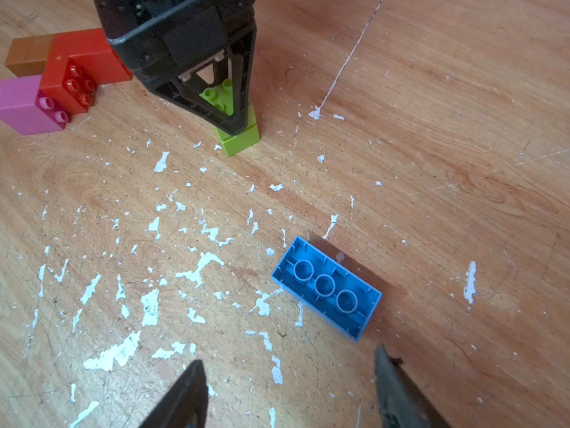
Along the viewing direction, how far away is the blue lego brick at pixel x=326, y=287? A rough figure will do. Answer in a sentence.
The blue lego brick at pixel x=326, y=287 appears at a camera distance of 189mm.
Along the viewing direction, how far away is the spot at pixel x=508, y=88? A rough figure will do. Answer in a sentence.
The spot at pixel x=508, y=88 appears at a camera distance of 254mm.
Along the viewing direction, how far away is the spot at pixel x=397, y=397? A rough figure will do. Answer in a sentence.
The spot at pixel x=397, y=397 appears at a camera distance of 76mm.
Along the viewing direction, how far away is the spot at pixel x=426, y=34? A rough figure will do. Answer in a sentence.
The spot at pixel x=426, y=34 appears at a camera distance of 283mm.
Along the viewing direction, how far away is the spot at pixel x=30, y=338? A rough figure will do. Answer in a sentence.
The spot at pixel x=30, y=338 appears at a camera distance of 201mm.
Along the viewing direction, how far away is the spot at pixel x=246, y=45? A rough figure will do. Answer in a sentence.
The spot at pixel x=246, y=45 appears at a camera distance of 179mm.
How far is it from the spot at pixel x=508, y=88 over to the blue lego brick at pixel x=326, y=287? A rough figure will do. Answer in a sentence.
The distance of the spot at pixel x=508, y=88 from the blue lego brick at pixel x=326, y=287 is about 243mm.
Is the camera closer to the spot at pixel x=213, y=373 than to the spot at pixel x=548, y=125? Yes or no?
Yes
